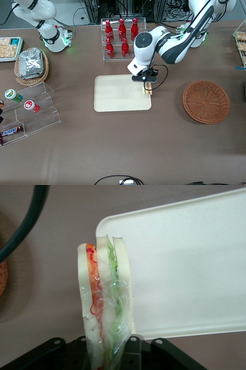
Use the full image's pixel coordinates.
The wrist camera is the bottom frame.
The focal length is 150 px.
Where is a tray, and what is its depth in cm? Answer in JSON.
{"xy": [185, 270], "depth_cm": 30.1}
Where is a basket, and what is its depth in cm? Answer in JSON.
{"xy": [1, 276], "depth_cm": 30.1}
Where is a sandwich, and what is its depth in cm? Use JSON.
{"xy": [103, 300], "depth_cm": 13.6}
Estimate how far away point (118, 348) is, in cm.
11.6
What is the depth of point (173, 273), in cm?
30.5
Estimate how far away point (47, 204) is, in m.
0.307
